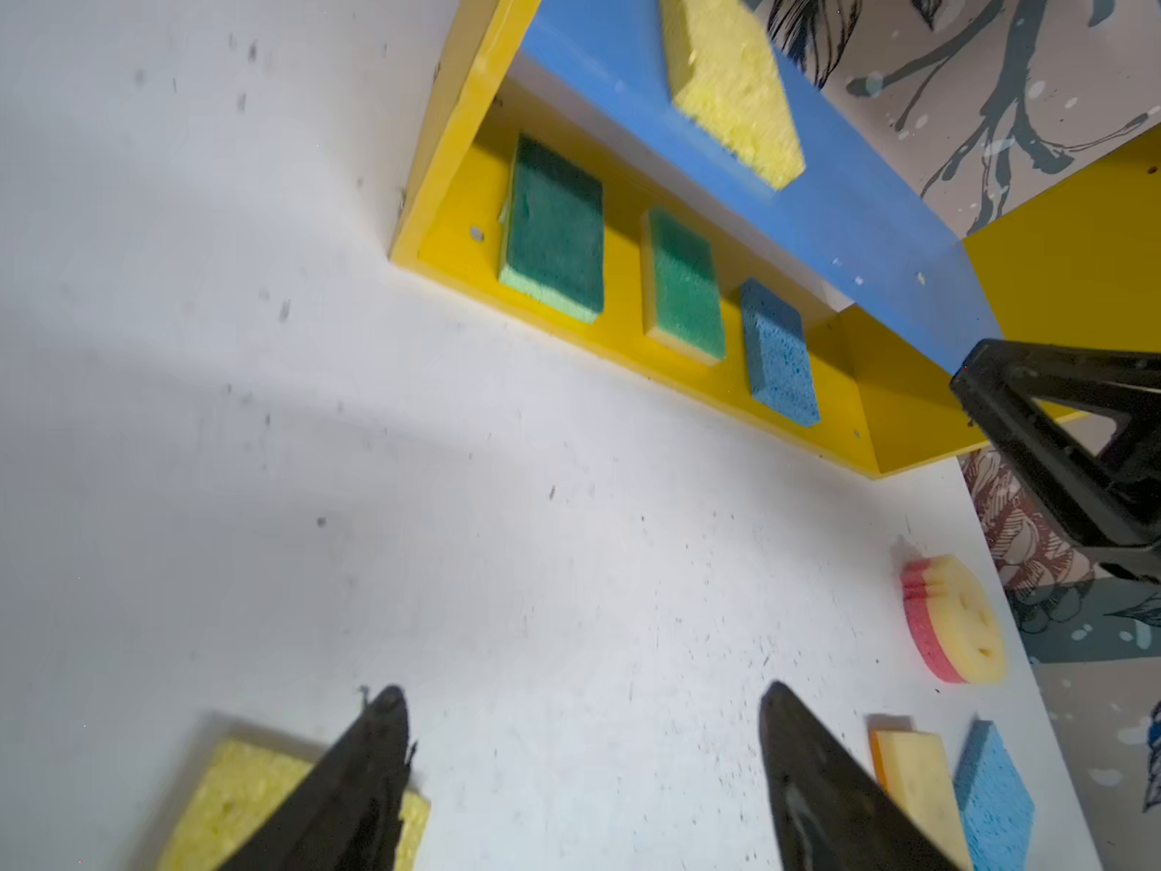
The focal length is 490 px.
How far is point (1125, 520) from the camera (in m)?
0.162
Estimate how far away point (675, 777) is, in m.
0.263
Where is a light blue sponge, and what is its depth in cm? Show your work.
Pixel: (781, 354)
Opposite edges: (763, 286), (788, 419)
Apparent size = sqrt((788 - 763)**2 + (419 - 286)**2) = 135 px
Actual size ~ 12.5 cm
Depth = focal length * actual size / apparent size = 490 * 12.5 / 135 = 45.4 cm
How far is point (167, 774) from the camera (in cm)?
15.8
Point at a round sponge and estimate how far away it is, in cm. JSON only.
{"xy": [955, 623], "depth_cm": 43.7}
